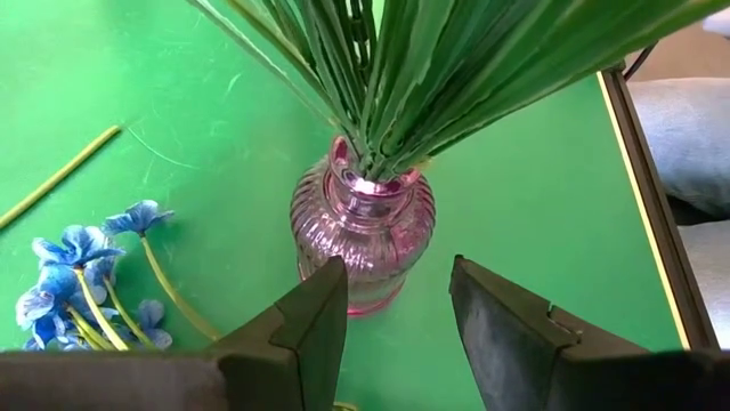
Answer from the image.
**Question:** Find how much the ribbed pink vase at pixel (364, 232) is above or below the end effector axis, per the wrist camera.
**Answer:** up: 0.1 centimetres

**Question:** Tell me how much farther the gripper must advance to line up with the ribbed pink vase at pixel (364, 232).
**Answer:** approx. 2.8 centimetres

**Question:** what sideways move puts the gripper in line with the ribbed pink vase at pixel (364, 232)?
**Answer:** left: 1.2 centimetres

